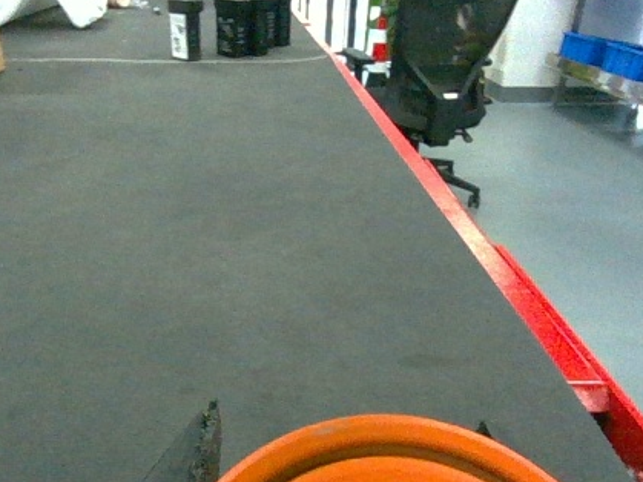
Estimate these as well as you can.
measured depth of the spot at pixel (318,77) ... 1364 millimeters.
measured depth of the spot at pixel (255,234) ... 671 millimeters.
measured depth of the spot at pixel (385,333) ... 510 millimeters.
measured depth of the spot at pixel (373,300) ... 557 millimeters.
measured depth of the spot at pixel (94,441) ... 376 millimeters.
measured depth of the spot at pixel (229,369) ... 452 millimeters.
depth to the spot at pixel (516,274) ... 622 millimeters.
